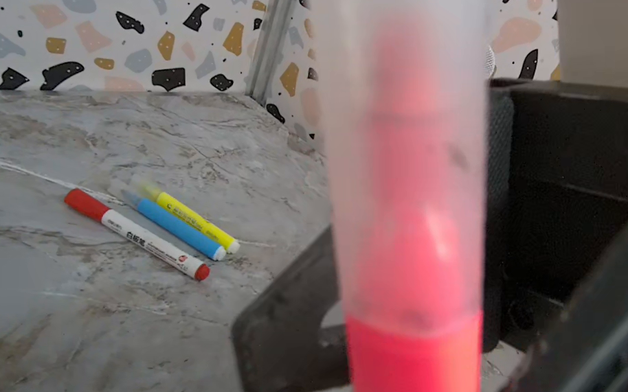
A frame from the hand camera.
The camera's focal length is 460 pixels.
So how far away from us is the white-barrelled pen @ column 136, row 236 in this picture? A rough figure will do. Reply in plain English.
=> The depth of the white-barrelled pen @ column 136, row 236 is 49 cm.
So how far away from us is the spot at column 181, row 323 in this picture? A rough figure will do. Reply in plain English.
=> The depth of the spot at column 181, row 323 is 43 cm.
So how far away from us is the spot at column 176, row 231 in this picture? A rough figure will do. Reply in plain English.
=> The depth of the spot at column 176, row 231 is 52 cm.
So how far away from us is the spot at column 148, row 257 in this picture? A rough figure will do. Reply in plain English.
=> The depth of the spot at column 148, row 257 is 49 cm.
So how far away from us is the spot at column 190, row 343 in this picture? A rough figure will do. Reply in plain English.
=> The depth of the spot at column 190, row 343 is 42 cm.
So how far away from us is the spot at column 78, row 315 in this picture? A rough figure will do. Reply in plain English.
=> The depth of the spot at column 78, row 315 is 41 cm.
